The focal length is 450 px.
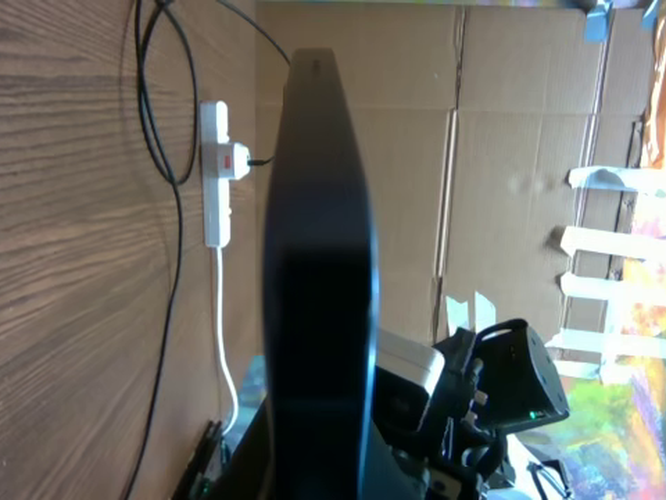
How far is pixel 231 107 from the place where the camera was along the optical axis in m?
0.773

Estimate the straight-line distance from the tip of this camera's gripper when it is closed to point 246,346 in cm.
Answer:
91.9

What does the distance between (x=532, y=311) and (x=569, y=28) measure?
0.640 meters

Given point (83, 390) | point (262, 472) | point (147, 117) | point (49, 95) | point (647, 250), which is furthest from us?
point (647, 250)

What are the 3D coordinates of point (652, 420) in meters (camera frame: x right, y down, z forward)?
(0.830, 0.442, 1.181)

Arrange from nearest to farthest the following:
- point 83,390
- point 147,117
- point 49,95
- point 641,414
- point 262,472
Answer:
point 262,472 < point 49,95 < point 83,390 < point 147,117 < point 641,414

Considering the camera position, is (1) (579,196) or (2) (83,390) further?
(1) (579,196)

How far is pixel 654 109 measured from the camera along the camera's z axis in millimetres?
1005

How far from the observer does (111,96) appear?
376mm

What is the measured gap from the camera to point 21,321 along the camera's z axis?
275mm

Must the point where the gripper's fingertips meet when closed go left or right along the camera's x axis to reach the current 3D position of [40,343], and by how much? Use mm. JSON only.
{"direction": "left", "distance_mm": 192}

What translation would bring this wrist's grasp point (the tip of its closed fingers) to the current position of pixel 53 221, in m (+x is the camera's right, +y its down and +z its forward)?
(-0.189, -0.053, 0.208)

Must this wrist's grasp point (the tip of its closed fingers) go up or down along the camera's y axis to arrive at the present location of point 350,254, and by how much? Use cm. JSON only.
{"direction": "up", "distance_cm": 3.3}

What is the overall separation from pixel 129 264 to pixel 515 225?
897mm

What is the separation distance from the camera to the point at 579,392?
1.163 m

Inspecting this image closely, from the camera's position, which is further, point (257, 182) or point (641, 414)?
point (641, 414)

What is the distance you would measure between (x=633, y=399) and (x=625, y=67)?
81.2 cm

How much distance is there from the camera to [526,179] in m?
1.042

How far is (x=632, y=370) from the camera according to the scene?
1150 millimetres

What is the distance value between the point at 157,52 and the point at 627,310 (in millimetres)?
1169

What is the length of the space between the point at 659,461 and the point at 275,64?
1408mm

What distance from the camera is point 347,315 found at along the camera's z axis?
0.177 ft

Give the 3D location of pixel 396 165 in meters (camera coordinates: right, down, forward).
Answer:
(0.143, -0.192, 1.036)

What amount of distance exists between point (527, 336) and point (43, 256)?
1.048 feet

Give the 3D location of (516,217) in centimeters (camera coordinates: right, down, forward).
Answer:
(42.8, -7.6, 106.1)

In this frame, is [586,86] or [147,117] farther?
[586,86]

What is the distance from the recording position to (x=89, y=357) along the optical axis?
0.355 metres
